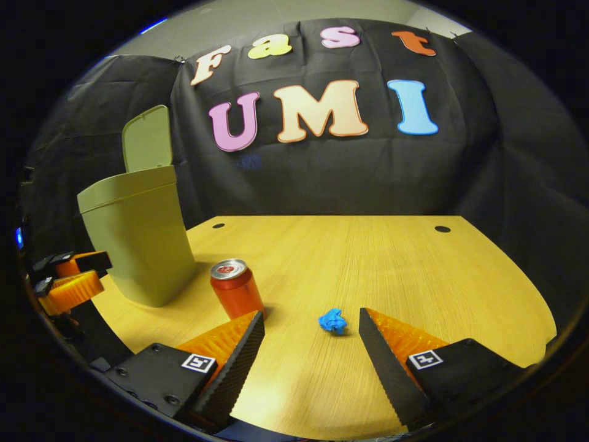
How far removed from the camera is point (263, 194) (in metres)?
0.854

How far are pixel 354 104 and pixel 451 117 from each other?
39.4 cm

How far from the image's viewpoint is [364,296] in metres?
0.272

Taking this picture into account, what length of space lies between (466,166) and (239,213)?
3.320 ft

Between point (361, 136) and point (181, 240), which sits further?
point (361, 136)

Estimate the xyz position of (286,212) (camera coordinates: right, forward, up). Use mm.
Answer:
(-31, 843, 41)

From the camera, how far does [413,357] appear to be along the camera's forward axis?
0.057 m

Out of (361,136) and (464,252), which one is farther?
(361,136)

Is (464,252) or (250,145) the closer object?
(464,252)

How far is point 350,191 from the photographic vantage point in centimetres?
72.4

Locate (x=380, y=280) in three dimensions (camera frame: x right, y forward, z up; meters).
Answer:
(0.145, 0.306, -0.111)

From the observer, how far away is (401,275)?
0.309 metres

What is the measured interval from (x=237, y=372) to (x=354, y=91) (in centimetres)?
86.9

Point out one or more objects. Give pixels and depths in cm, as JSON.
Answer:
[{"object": "table", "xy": [384, 258], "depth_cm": 38.0}, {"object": "red pop can", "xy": [235, 290], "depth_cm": 21.6}, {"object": "small blue crumpled paper", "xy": [333, 321], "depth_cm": 19.6}]

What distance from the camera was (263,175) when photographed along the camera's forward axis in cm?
82.6

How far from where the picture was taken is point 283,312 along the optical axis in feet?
0.853

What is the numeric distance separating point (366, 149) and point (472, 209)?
0.510 meters

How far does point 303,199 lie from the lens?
79.8 cm
